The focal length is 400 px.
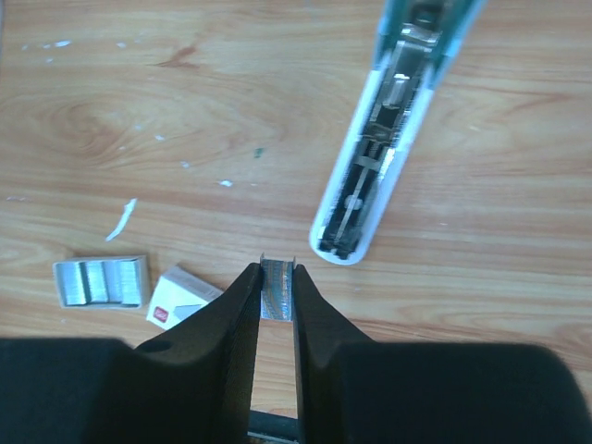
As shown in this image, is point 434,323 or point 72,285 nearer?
point 434,323

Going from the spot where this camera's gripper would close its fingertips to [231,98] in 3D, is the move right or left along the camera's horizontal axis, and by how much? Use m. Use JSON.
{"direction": "left", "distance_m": 0.027}

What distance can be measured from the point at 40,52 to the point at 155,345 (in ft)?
0.763

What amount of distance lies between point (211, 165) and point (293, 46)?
7.5 cm

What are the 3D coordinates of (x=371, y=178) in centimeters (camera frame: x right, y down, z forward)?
(3.7, -2.1, 19.8)

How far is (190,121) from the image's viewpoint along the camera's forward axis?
0.217 metres

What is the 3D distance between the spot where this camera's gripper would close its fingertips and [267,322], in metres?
0.089

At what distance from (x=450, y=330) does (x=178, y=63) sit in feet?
0.662

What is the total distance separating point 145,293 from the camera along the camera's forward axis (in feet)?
0.769

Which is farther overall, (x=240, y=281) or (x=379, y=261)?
(x=379, y=261)

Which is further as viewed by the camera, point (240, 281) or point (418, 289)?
point (418, 289)

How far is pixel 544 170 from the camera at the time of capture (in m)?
0.185

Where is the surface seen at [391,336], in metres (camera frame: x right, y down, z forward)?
(0.052, 0.062, 0.215)

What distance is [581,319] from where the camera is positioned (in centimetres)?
19.3

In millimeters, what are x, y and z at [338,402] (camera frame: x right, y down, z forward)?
(4, 16, 35)

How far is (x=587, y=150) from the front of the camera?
0.589 ft

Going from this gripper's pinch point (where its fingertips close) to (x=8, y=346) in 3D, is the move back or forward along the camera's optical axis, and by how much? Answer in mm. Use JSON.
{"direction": "back", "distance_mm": 116}

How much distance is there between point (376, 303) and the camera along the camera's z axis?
0.213m

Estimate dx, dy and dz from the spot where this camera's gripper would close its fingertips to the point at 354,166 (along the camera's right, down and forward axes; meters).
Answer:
(0.036, -0.046, 0.048)

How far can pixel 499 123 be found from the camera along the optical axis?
18.5 cm

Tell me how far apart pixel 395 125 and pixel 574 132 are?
0.280 feet

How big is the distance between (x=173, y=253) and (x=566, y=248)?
20.6cm

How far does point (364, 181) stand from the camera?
0.191m

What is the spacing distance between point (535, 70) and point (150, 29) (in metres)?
0.193

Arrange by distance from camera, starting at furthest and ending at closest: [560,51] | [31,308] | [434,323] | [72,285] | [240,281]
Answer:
[31,308], [72,285], [434,323], [560,51], [240,281]

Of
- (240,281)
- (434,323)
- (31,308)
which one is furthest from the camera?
(31,308)

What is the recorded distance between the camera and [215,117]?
21.3cm
